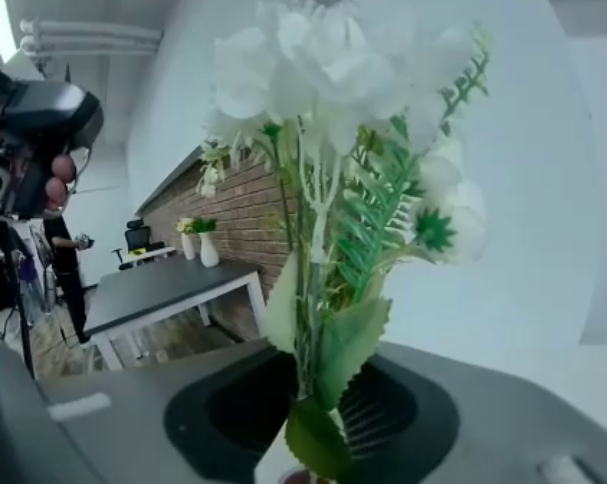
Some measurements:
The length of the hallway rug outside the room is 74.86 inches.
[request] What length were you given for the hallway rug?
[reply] 74.86 inches
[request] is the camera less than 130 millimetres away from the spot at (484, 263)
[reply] No.
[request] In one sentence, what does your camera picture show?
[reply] It shows a close-up of white flowers with green foliage in a room with a grey-topped table, a brick wall and a person in the background.
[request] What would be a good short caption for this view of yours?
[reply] White flowers up close in a room with a brick wall.
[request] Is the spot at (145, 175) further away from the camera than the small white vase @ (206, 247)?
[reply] Yes.
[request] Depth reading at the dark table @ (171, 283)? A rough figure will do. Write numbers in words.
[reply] One thousand thirty-nine millimetres.
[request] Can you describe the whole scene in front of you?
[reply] White flowers with green leaves and a fern-like sprig stand close to the camera, above a dark surface with a black area beneath them. Behind them is a grey-topped table with white legs, with white vases of flowers on it next to a brick wall. On the left, a hand holds a dark device in the foreground, and a person in dark clothing stands further back near an office chair.
